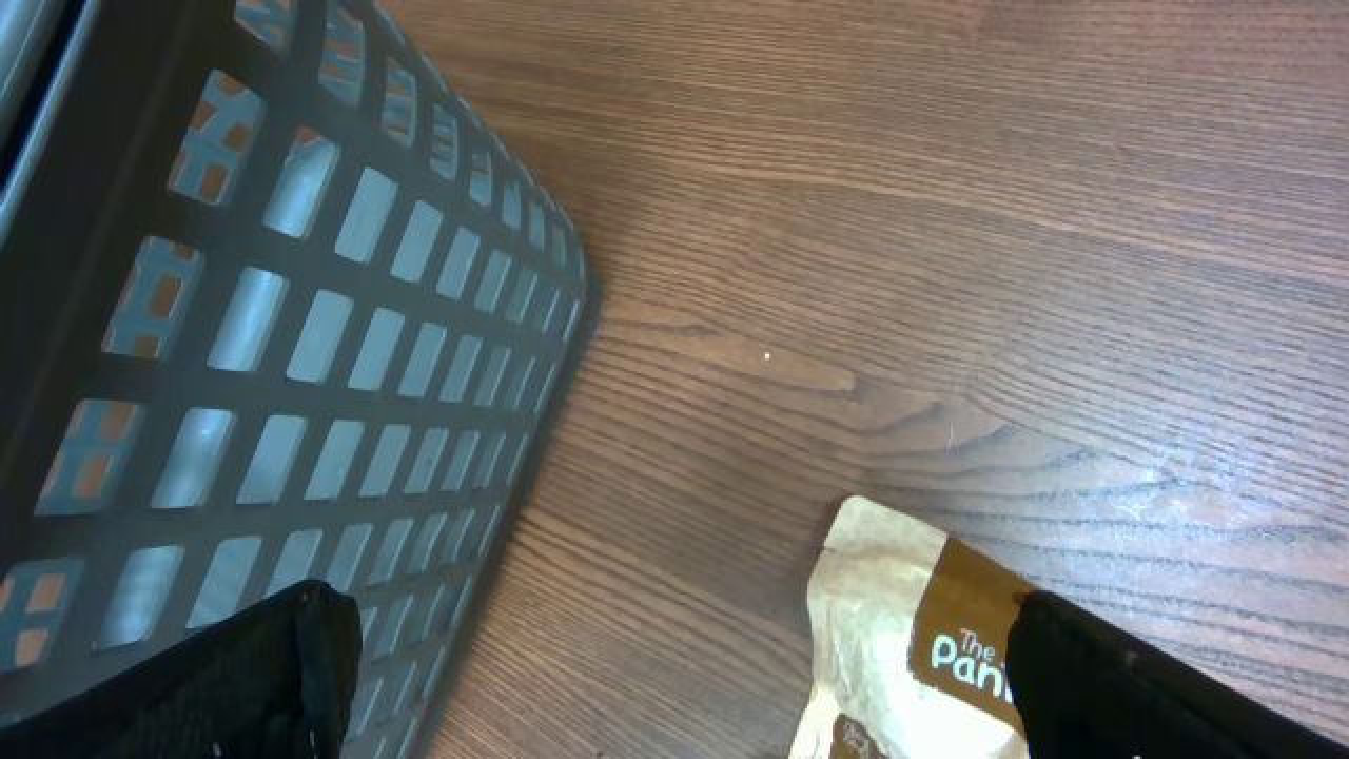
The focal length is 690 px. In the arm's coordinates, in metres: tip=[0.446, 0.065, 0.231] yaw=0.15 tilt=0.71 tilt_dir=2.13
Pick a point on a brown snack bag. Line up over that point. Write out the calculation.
Brown snack bag: at (911, 599)
Going straight down, the gripper lands at: (830, 546)
Offset right in the image ≈ 0.032 m
Offset up in the image ≈ -0.019 m
Image right, in the arm's axes = (cos(yaw), sin(yaw)) = (cos(0.15), sin(0.15)) = (0.989, 0.149)
Image up, in the arm's axes = (-sin(yaw), cos(yaw)) = (-0.149, 0.989)
Move = offset right · image right + offset up · image up = 0.032 · (0.989, 0.149) + (-0.019) · (-0.149, 0.989) = (0.034, -0.014) m
New position = tip + move = (0.446, 0.065) + (0.034, -0.014) = (0.480, 0.051) m
Length of the move = √(0.034² + (-0.014)²) = 0.037 m
Lined up already (within 0.02 m)? 0.037 ≥ 0.02, so no
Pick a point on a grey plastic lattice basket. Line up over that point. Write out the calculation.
Grey plastic lattice basket: at (302, 287)
Going straight down, the gripper lands at: (830, 546)
Offset right in the image ≈ -0.115 m
Offset up in the image ≈ 0.071 m
Image right, in the arm's axes = (cos(yaw), sin(yaw)) = (cos(0.15), sin(0.15)) = (0.989, 0.149)
Image up, in the arm's axes = (-sin(yaw), cos(yaw)) = (-0.149, 0.989)
Move = offset right · image right + offset up · image up = -0.115 · (0.989, 0.149) + 0.071 · (-0.149, 0.989) = (-0.124, 0.053) m
New position = tip + move = (0.446, 0.065) + (-0.124, 0.053) = (0.322, 0.118) m
Length of the move = √((-0.124)² + 0.053²) = 0.135 m
Lined up already (within 0.02 m)? 0.135 ≥ 0.02, so no
